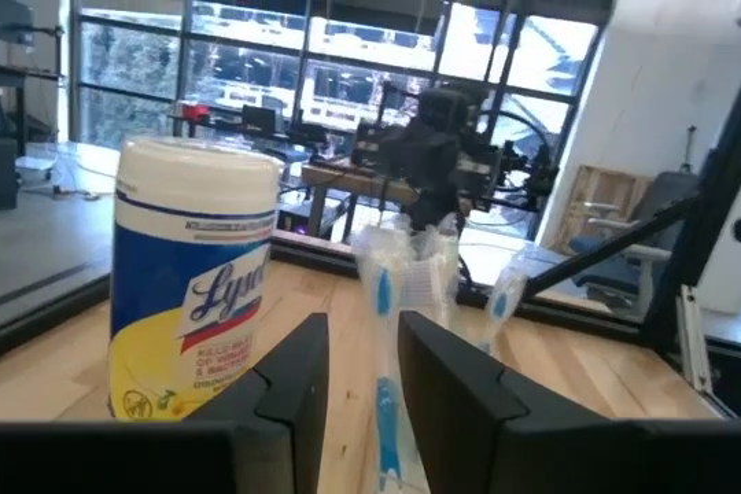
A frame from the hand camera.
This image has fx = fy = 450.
<question>What is the Euclidean distance from the gripper fingertips to the jar label at 192,324?</question>
<answer>8.0 inches</answer>
